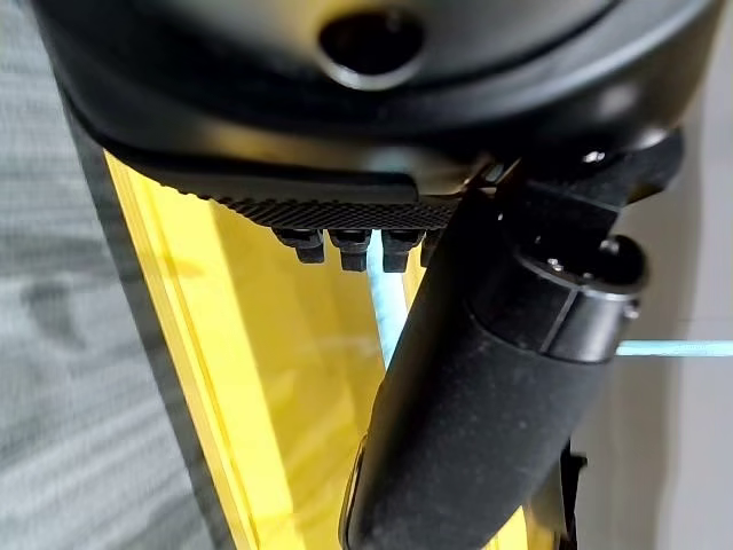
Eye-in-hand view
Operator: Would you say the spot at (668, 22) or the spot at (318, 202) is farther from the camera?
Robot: the spot at (318, 202)
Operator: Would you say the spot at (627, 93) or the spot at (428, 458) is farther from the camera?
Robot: the spot at (428, 458)
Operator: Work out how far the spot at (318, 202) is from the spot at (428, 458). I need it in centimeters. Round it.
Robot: 6 cm
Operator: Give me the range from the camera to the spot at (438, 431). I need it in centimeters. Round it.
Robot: 7 cm
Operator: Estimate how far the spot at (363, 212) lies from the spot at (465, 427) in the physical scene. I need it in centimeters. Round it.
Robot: 5 cm
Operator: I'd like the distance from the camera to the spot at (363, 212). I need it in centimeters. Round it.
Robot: 8 cm
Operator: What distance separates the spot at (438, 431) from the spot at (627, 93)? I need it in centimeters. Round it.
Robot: 6 cm
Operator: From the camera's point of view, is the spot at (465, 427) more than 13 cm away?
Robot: no
